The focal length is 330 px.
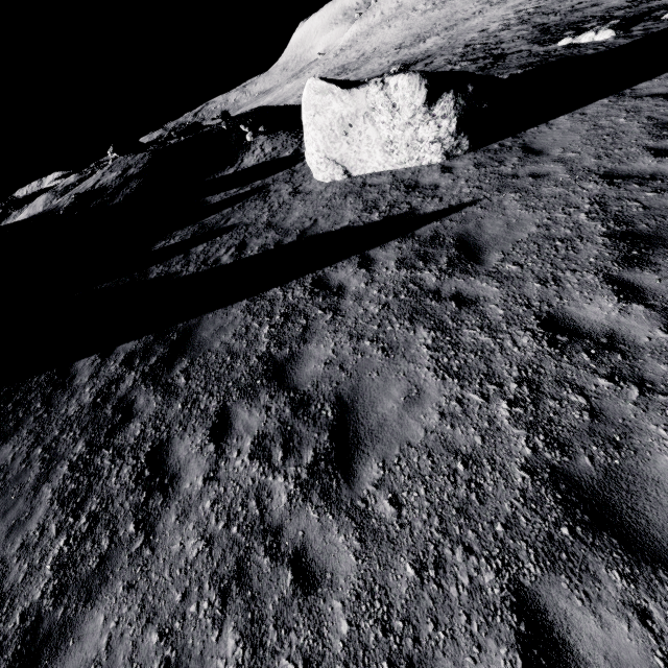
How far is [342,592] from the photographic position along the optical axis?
3.07m

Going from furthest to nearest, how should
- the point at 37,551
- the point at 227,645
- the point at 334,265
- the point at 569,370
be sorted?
1. the point at 334,265
2. the point at 37,551
3. the point at 569,370
4. the point at 227,645

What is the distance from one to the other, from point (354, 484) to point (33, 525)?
4.65 m

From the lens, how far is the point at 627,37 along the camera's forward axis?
39.5ft

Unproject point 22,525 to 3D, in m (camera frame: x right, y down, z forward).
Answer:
(-4.42, 2.72, 4.74)

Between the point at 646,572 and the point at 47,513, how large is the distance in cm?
688

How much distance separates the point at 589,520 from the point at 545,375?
1.55 metres

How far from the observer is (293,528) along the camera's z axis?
142 inches

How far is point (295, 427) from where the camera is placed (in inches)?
177

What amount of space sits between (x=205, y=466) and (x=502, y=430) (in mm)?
3762

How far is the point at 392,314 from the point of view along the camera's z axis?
5445 mm

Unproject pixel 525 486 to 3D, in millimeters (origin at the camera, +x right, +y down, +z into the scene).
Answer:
(1829, 1460, 3189)

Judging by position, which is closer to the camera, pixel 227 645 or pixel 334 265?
pixel 227 645

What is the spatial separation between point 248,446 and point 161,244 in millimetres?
9429

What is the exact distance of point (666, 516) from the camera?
2.74m

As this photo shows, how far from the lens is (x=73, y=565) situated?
13.5ft

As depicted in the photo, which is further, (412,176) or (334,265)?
(412,176)

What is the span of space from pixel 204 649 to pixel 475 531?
2.75 meters

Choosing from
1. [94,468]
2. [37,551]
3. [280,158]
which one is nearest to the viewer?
[37,551]

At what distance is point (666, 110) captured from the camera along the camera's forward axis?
7.25 meters

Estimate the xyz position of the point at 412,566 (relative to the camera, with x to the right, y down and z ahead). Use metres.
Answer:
(0.72, 2.11, 3.04)

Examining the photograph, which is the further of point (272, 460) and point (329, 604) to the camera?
point (272, 460)

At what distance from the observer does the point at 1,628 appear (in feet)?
12.6
